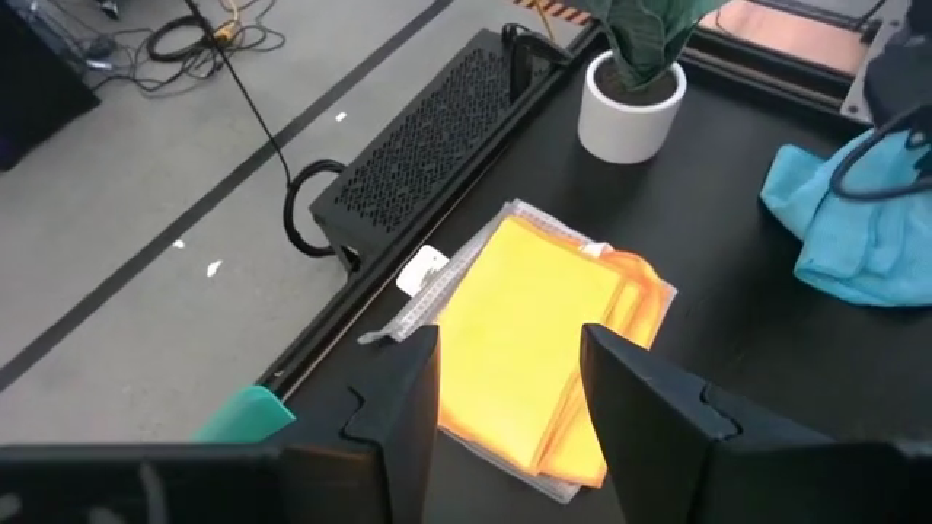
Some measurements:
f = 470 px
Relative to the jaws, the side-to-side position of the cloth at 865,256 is 33 cm to the right.
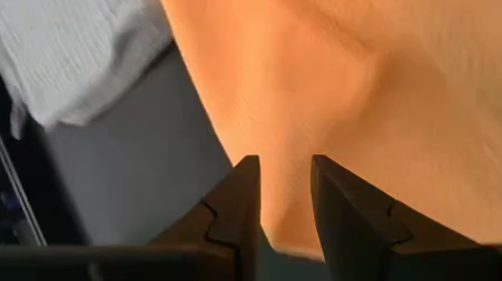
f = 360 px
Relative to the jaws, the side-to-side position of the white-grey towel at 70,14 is 11 cm to the left.
